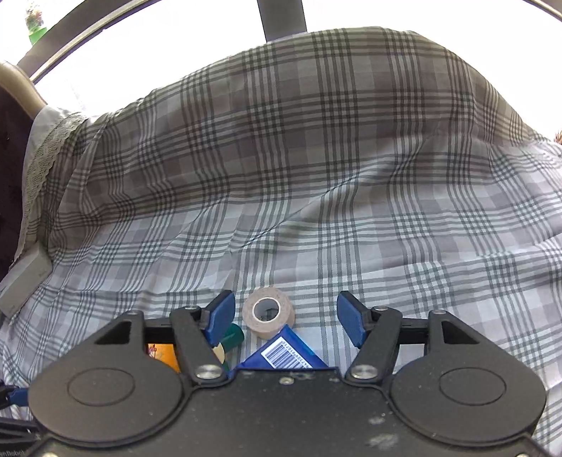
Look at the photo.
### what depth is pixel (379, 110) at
approx. 311 mm

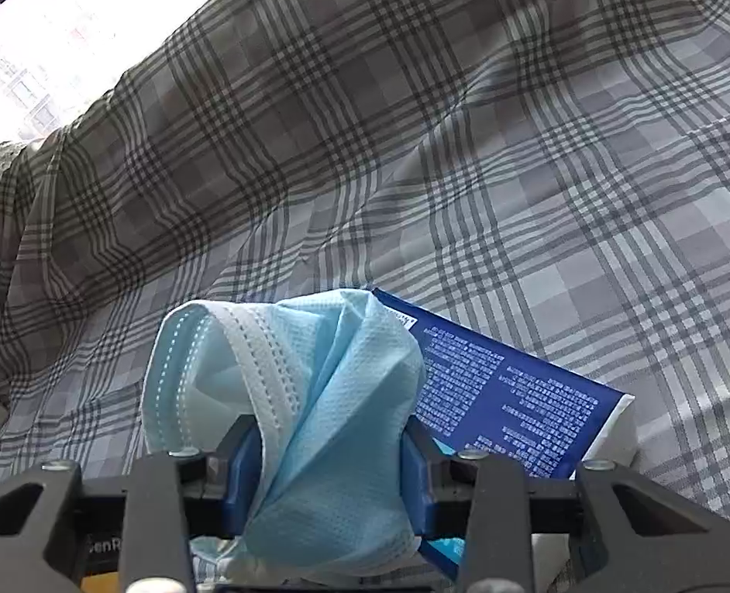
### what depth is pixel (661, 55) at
approx. 418 mm

